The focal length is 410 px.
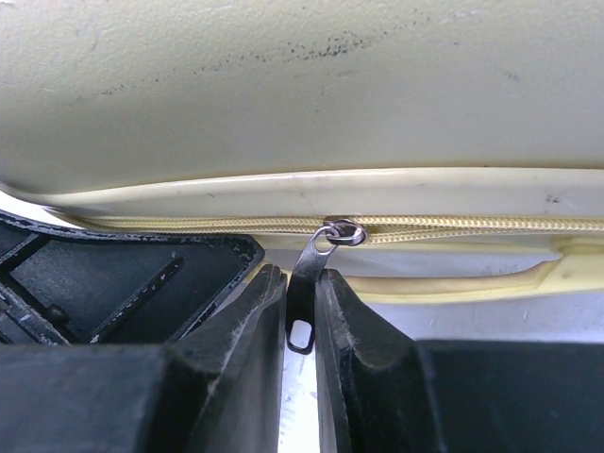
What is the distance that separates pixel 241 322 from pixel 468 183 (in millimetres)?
88

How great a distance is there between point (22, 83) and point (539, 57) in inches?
5.87

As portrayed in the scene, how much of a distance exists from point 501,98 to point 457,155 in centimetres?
2.3

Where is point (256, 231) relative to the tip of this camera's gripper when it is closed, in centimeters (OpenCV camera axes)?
(-1.8, -1.6, 2.0)

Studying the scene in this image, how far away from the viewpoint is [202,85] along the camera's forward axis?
119 millimetres

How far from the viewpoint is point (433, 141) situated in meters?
0.125

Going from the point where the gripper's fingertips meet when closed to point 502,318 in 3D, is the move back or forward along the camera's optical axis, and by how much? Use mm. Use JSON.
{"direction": "forward", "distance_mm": 73}

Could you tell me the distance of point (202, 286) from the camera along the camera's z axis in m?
0.172

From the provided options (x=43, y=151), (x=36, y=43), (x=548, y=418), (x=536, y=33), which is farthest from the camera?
(x=43, y=151)

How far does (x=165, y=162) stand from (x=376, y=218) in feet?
0.259

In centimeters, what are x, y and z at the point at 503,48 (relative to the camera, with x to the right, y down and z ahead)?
(5.0, -4.4, 10.0)

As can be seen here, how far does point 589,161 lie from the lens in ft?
0.407

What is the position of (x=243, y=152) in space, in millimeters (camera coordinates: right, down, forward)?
(-20, -25, 138)

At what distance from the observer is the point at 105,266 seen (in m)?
0.166

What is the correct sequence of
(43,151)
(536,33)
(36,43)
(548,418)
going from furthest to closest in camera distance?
(43,151), (36,43), (536,33), (548,418)

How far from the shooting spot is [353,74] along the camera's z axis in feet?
0.361

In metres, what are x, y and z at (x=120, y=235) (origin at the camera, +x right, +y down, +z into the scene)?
(-0.075, 0.004, 0.170)

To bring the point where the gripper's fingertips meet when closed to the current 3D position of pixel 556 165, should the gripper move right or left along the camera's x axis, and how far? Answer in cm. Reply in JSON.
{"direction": "right", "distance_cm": 8.1}

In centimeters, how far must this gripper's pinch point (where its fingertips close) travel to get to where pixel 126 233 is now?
7.7

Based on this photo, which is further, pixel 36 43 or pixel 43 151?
pixel 43 151

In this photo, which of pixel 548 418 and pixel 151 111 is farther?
pixel 151 111

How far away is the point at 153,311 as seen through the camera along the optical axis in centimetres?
16.3

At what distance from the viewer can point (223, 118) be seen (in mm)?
128

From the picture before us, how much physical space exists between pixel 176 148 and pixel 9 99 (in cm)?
5.5

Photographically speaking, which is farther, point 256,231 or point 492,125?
point 256,231

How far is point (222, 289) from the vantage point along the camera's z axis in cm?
17.4

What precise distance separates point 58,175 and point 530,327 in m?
0.237
